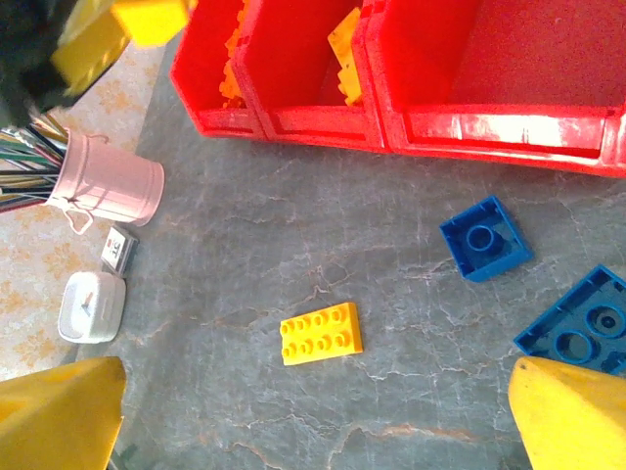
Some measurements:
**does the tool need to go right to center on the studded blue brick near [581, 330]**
yes

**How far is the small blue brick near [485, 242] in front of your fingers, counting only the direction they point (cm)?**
around 10.5 cm

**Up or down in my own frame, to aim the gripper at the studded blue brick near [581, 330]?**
down

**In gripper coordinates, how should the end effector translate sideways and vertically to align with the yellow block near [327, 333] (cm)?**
0.6 cm right, 10.0 cm down

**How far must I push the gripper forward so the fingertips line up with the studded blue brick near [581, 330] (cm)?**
around 5.4 cm

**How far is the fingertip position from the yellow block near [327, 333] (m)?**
around 0.165 m

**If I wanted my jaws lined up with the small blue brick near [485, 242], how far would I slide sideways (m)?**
0.086 m right

